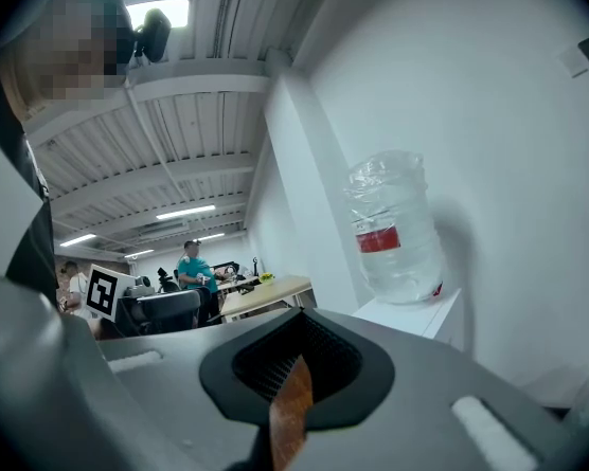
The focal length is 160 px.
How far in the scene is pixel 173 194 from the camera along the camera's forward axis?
3.026 meters

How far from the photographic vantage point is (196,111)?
4.888 ft

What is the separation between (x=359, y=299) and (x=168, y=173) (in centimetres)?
268.7

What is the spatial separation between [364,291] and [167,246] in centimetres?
514.4

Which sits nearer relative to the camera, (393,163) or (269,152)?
(393,163)

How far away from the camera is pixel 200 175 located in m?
2.305

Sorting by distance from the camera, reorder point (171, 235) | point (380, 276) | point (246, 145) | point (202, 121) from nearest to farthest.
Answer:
point (380, 276), point (202, 121), point (246, 145), point (171, 235)

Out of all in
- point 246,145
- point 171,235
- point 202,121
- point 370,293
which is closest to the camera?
point 370,293

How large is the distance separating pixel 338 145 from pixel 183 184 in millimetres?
3170

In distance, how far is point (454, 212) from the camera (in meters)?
0.456

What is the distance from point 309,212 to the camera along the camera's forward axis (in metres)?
1.008

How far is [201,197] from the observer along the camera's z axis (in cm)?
360.4

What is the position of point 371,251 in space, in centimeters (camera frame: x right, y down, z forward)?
(21.9, 4.6, 42.6)

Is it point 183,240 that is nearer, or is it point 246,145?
point 246,145

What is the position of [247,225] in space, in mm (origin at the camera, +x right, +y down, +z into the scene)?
(-1331, -266, 4450)

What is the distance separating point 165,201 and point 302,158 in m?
3.795

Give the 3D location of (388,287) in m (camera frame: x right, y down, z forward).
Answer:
(0.274, 0.155, 0.416)

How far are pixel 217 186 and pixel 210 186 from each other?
169 mm

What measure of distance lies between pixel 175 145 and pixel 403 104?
269.1 centimetres

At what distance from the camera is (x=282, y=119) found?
3.467 feet

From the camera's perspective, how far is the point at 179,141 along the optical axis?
1824 mm

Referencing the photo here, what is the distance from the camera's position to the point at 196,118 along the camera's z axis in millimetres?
1581

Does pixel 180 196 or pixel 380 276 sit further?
pixel 180 196
